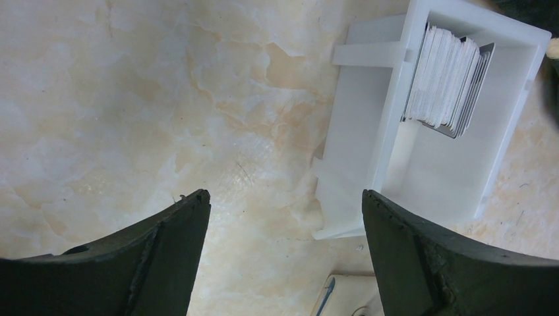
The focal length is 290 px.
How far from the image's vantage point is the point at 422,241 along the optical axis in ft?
0.271

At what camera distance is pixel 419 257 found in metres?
0.084

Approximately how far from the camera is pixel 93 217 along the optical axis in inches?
7.71

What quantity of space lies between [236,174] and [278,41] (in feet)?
0.342

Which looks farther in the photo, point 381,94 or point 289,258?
point 289,258

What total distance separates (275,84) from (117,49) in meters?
0.105

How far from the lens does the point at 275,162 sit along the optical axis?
0.234m

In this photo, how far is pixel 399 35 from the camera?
0.162m

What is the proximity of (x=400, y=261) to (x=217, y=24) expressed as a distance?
0.174 meters

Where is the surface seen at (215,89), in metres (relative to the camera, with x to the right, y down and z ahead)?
(-0.048, -0.048, 0.199)

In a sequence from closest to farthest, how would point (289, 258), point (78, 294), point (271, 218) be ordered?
point (78, 294) → point (271, 218) → point (289, 258)

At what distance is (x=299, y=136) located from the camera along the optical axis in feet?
0.768

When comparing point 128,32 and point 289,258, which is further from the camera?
point 289,258

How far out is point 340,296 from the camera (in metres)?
0.316

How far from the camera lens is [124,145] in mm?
189

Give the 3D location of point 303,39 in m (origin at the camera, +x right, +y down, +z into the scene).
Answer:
(0.014, -0.088, 0.210)

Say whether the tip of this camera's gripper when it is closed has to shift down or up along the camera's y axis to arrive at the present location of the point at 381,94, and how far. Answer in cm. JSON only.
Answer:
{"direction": "up", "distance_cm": 5.8}

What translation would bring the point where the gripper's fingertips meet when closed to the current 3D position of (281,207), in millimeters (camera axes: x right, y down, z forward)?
(-3, 24, 100)

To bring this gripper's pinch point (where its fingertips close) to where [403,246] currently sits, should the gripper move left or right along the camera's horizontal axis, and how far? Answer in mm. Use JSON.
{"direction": "right", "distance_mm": 40}

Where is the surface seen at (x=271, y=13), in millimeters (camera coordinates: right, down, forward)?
(-9, -100, 196)

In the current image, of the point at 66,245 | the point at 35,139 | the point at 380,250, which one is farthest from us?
the point at 66,245

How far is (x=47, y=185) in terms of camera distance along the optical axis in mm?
180

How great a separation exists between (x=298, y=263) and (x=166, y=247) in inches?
8.07

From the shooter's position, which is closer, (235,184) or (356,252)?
(235,184)

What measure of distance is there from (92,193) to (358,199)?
17.8 cm

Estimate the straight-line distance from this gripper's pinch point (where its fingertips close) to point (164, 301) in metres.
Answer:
0.074

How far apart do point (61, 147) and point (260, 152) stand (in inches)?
5.12
